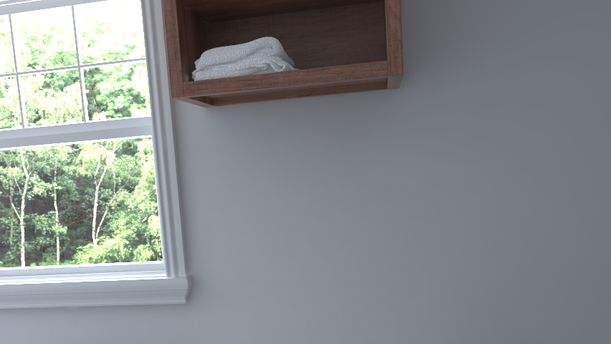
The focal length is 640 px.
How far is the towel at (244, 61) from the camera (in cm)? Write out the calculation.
Edges: (191, 73), (293, 62)
Physical size ≈ 30.9 cm
Apparent size = √((293 - 191)² + (73 - 62)²) = 103 px
Depth = focal length · physical size / apparent size = 640 · 30.9 / 103 = 192.0 cm
